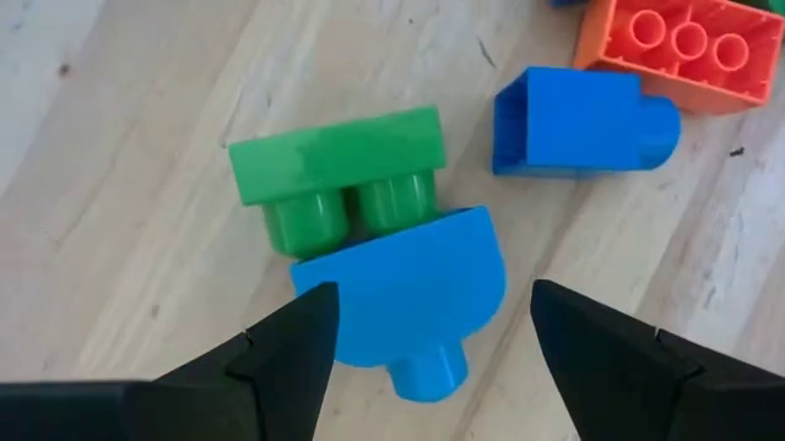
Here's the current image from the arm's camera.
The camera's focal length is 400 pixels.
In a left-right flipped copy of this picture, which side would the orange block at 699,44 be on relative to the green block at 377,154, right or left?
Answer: left
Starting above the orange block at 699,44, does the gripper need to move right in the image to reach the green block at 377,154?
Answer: no
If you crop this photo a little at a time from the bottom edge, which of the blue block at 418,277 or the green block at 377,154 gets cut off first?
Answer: the blue block
